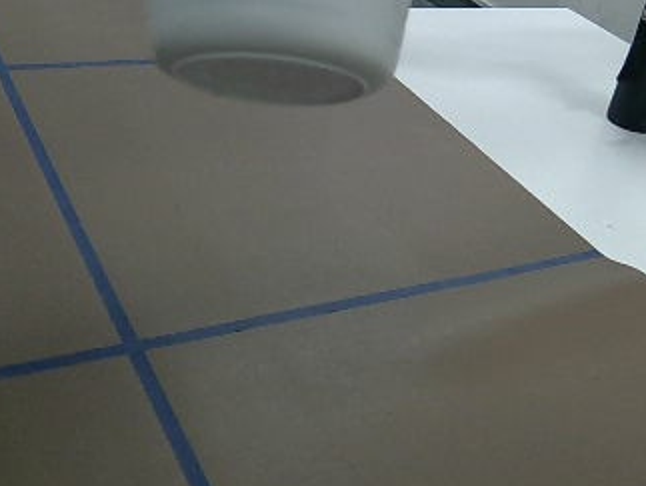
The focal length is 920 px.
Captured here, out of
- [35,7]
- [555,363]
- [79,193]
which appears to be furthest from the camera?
[35,7]

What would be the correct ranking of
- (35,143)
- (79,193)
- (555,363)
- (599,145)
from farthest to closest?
(599,145), (35,143), (79,193), (555,363)

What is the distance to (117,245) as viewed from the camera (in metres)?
0.667

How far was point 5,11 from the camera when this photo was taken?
0.970 metres

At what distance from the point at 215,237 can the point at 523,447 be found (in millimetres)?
272

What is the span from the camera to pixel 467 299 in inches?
26.93

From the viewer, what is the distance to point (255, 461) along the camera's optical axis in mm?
524

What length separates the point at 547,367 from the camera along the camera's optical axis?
63.3cm

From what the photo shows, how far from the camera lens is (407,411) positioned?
576 millimetres

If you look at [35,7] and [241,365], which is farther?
[35,7]

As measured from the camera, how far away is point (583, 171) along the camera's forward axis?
3.716 feet

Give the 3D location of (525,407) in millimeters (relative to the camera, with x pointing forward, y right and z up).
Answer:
(597, 129, -105)

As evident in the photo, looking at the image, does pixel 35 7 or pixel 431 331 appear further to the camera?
pixel 35 7

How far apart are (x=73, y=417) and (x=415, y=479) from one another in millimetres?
194

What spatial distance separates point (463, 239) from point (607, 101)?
27.07 inches

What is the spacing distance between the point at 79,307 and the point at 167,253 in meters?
0.085

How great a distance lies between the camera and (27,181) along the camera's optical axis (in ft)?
2.349

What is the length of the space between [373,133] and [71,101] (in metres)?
0.279

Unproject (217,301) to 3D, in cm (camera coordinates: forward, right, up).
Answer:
(63.4, -7.1, -3.9)

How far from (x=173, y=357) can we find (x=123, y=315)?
5.0 centimetres

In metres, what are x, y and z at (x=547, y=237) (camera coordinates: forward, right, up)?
(0.777, 0.190, 0.005)

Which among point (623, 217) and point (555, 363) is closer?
point (555, 363)

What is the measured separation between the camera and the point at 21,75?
2.811ft
